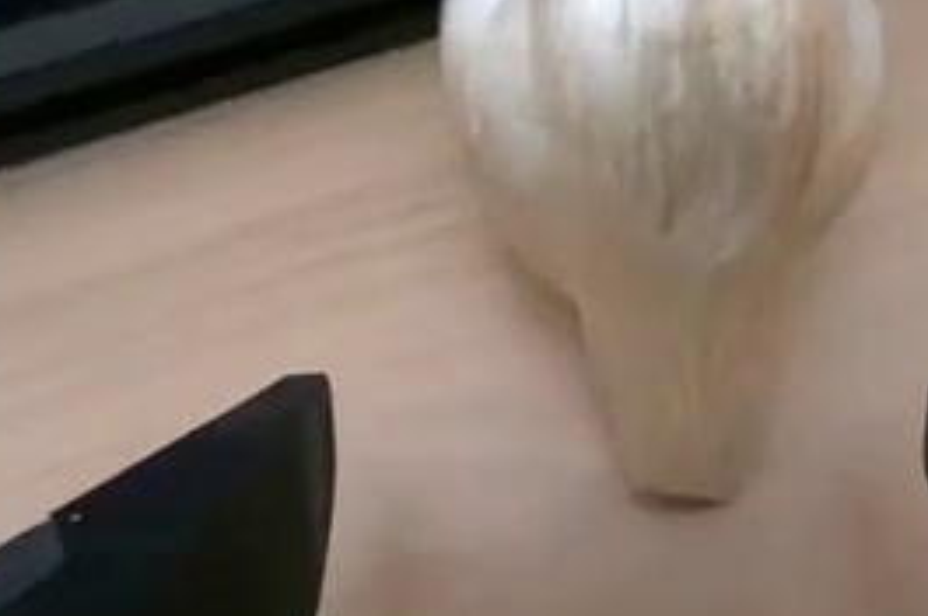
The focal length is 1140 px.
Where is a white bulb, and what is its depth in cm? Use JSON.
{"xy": [670, 96], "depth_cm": 10.0}
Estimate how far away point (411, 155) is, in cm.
14.4
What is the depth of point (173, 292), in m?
0.140
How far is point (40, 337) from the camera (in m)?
0.139
